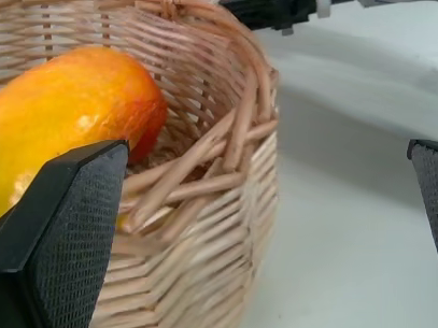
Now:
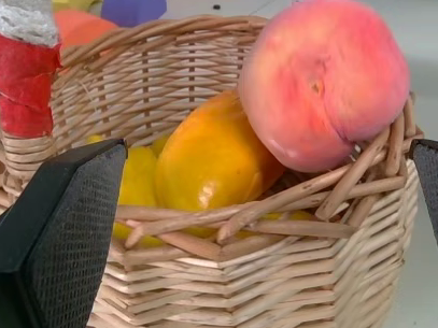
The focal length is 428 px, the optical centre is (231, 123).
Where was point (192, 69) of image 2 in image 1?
[48, 36]
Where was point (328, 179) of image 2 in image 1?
[146, 179]
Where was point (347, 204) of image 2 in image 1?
[169, 209]
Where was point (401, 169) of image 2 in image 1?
[242, 163]
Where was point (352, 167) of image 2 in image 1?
[177, 163]
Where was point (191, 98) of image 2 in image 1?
hidden
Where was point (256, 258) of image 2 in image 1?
hidden
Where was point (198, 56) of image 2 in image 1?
[54, 21]
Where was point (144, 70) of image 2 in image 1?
out of view
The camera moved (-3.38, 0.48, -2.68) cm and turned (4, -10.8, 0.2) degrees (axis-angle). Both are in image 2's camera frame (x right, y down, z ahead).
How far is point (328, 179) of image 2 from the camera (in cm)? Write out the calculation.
Match in image 1: (146, 179)
Lens distortion: small
With the camera's turn undone = (146, 179) rotated by (-4, 10.8, -0.2) degrees = (228, 209)
Disparity in x = 228 - 328 = -100 px
Pixels from centre = 228 - 231 = -3 px
Depth = (focal length * move right - pixels from centre * move ahead) / disparity = (428 * (-3.38) - (-3) * (-2.68)) / (-100) = (-1446.64 - 8.04) / (-100) = -1454.68 / (-100) = 14.5 cm
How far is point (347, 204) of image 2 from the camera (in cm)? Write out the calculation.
Match in image 1: (169, 209)
Lens distortion: small
With the camera's turn undone = (169, 209) rotated by (-4, 10.8, -0.2) degrees = (250, 240)
Disparity in x = 250 - 347 = -97 px
Pixels from centre = 250 - 231 = 19 px
Depth = (focal length * move right - pixels from centre * move ahead) / disparity = (428 * (-3.38) - 19 * (-2.68)) / (-97) = (-1446.64 - (-50.92)) / (-97) = -1395.72 / (-97) = 14.4 cm
